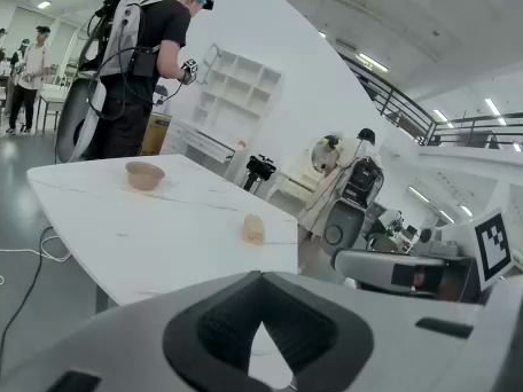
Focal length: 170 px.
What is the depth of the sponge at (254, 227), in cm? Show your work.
Actual span ≈ 8.7 cm
Opposite edges: (254, 214), (254, 243)
Span in the image = 243 − 214 = 29 px
Distance from the camera = focal length × actual span ÷ span in the image = 170 × 8.7 ÷ 29 = 51.0 cm
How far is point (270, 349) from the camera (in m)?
0.219
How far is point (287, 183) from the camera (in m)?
1.962
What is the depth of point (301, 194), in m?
1.966
